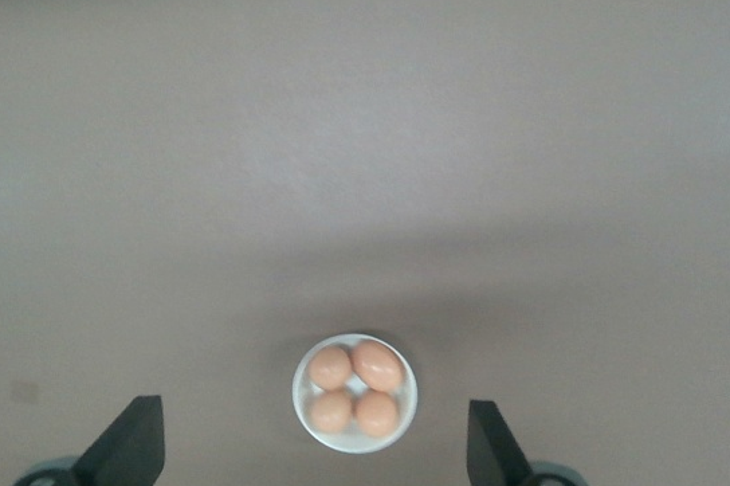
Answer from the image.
fingertip distance (the bowl at <354, 394>) = 390mm
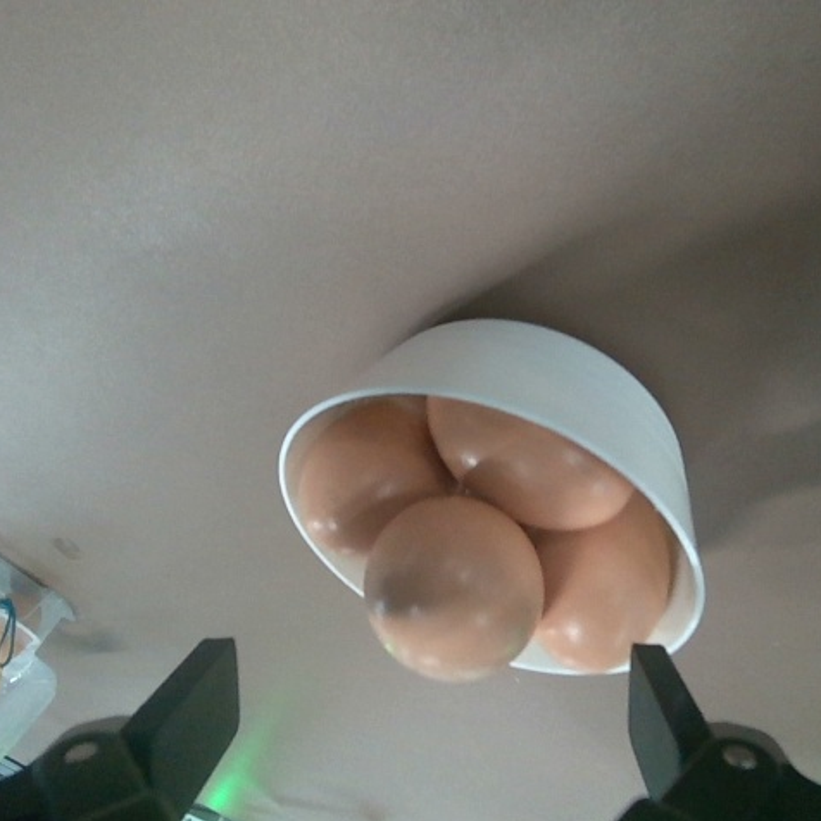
fingertip distance (the bowl at <575, 369>) = 78mm
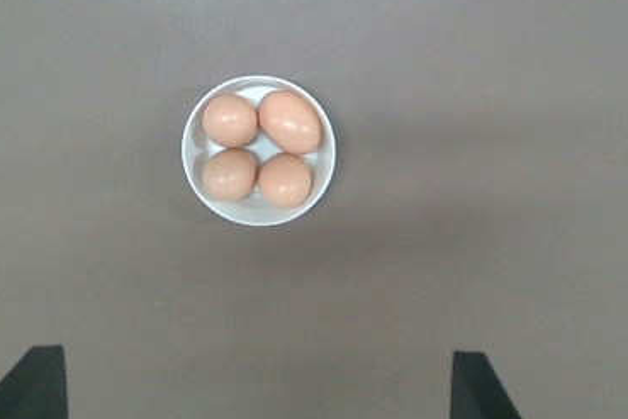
fingertip distance (the bowl at <258, 150>) = 382mm
